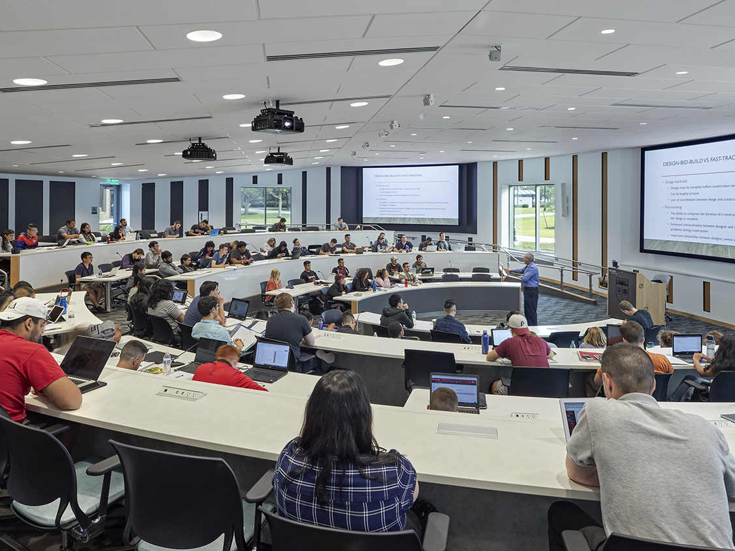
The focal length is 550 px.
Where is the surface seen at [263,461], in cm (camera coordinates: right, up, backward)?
(-55, -97, -286)

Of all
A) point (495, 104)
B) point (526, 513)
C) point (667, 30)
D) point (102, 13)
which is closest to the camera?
point (526, 513)

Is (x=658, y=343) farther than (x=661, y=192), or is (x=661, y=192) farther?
(x=661, y=192)

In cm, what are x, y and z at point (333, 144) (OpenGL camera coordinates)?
(-80, 304, -1273)

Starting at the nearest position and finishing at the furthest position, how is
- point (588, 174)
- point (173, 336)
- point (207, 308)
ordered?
1. point (207, 308)
2. point (173, 336)
3. point (588, 174)

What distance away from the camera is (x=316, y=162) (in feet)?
58.2

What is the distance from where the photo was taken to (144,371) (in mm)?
4034

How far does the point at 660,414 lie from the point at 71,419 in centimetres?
263

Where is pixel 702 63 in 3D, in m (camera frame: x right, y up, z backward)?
(3.32, 2.11, -5.42)

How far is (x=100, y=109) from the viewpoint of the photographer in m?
6.49

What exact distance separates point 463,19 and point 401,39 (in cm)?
59

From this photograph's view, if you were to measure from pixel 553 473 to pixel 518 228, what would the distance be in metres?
16.4

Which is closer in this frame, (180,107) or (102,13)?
(102,13)

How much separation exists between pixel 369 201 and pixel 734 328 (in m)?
12.3

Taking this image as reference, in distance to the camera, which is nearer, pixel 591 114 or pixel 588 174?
pixel 591 114

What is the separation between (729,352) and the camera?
4780 mm

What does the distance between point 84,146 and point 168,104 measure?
15.8 ft

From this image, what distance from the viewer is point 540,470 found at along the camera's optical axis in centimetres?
216

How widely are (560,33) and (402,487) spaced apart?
158 inches

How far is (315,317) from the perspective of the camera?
33.7 feet

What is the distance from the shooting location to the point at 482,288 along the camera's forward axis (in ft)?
39.9

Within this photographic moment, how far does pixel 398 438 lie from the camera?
96.9 inches

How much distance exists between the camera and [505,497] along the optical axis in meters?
2.46
